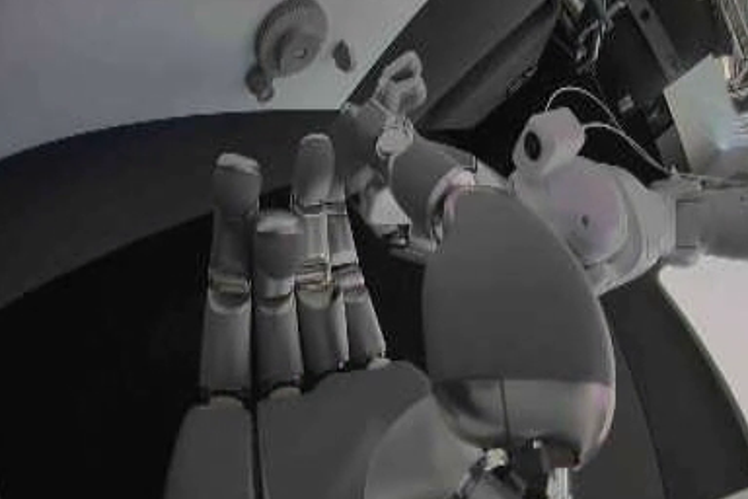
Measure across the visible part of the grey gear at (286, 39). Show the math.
Actual span ≈ 5.7 cm
Opposite edges: (261, 65), (321, 6)
Span in pixels = √((321 - 261)² + (65 - 6)²) = 84 px
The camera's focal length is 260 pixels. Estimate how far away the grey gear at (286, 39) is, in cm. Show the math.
Distance = focal length × actual span / span in pixels = 260 × 5.7 / 84 = 17.6 cm
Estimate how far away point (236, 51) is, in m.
0.158
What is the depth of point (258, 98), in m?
0.191
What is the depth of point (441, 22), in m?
0.335
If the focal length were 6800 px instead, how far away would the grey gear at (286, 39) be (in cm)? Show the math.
Distance = focal length × actual span / span in pixels = 6800 × 5.7 / 84 = 461.4 cm
